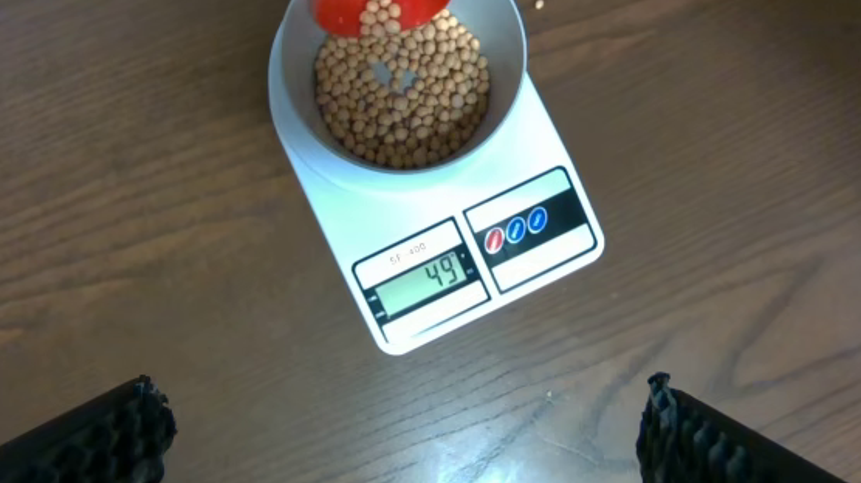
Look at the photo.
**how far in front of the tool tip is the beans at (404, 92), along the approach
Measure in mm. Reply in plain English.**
To be level with the beans at (404, 92), the gripper must still advance 210 mm.

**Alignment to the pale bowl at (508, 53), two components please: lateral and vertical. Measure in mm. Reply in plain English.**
The lateral and vertical move bringing the gripper in line with the pale bowl at (508, 53) is 50 mm to the right and 45 mm up.

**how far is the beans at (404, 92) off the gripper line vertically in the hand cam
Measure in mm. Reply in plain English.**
The up/down move of the end effector in its own frame that lines it up with the beans at (404, 92) is 24 mm up.

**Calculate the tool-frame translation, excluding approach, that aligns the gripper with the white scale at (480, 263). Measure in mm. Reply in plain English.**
To center the white scale at (480, 263) on the tool axis, the gripper moves 42 mm to the right and 73 mm down.

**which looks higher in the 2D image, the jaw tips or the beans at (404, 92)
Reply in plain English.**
The beans at (404, 92) is higher in the 2D image.

